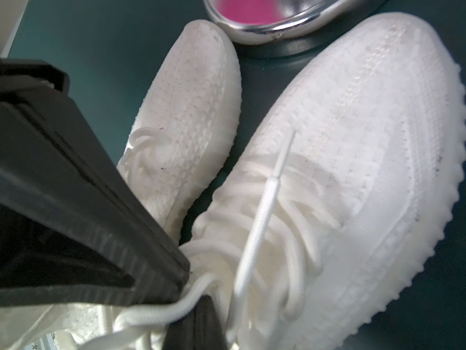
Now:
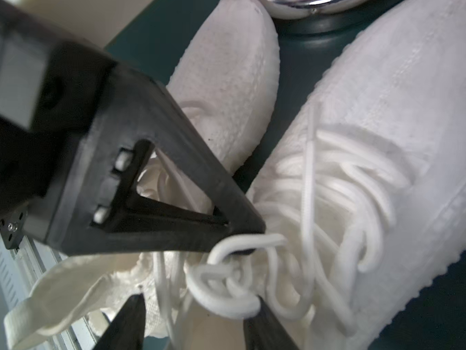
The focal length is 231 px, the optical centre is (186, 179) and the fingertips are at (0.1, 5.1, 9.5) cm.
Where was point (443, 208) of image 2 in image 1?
[376, 247]
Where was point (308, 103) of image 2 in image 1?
[256, 132]
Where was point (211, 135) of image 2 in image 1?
[164, 164]
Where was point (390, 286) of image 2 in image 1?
[325, 323]
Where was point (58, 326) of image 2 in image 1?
out of view
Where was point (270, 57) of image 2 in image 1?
[231, 84]
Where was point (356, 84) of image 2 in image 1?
[298, 117]
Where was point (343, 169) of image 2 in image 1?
[281, 204]
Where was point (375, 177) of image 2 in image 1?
[309, 215]
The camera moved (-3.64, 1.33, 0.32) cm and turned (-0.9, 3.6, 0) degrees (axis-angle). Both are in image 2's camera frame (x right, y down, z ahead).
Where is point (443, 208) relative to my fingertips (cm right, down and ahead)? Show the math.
Same point in image 1: (376, 247)
Lens distortion: small
Corrected for the turn = (376, 247) rotated by (0.9, -3.6, 0) degrees = (352, 240)
Disparity in x = 352 - 443 = -91 px
Pixels from centre = 352 - 186 = 166 px
Depth = (focal length · move right - pixels from centre · move ahead) / disparity = (231 · (-3.64) - 166 · 0.32) / (-91) = (-840.84 - 53.12) / (-91) = -893.96 / (-91) = 9.8 cm
Right of the camera ≈ 11.0 cm
Down from the camera ≈ 1.1 cm
Offset = (right, down, depth) - fingertips = (11.0, 1.1, 9.8) - (0.1, 5.1, 9.5) = (10.9, -4.0, 0.3) cm
Between the fingers? no
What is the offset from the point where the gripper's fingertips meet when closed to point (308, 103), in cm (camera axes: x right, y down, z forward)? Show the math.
Same point in image 1: (256, 132)
Lens distortion: small
Corrected for the turn = (256, 132) rotated by (0.9, -3.6, 0) degrees = (241, 129)
Disparity in x = 241 - 308 = -67 px
Pixels from centre = 241 - 186 = 55 px
Depth = (focal length · move right - pixels from centre · move ahead) / disparity = (231 · (-3.64) - 55 · 0.32) / (-67) = (-840.84 - 17.6) / (-67) = -858.44 / (-67) = 12.8 cm
Right of the camera ≈ 6.7 cm
Down from the camera ≈ -3.9 cm
Offset = (right, down, depth) - fingertips = (6.7, -3.9, 12.8) - (0.1, 5.1, 9.5) = (6.6, -9.0, 3.3) cm
Between the fingers? no
